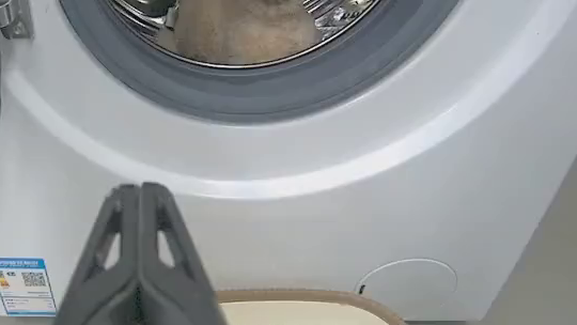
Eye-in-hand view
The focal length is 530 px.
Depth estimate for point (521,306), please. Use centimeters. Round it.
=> 79cm from the camera.
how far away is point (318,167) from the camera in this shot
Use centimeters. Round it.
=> Point (318,167) sits about 55cm away.
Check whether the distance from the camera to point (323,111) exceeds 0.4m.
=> yes
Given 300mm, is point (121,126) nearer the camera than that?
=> no
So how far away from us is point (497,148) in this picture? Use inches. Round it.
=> 21in, roughly.
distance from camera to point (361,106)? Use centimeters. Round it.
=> Point (361,106) sits about 51cm away.
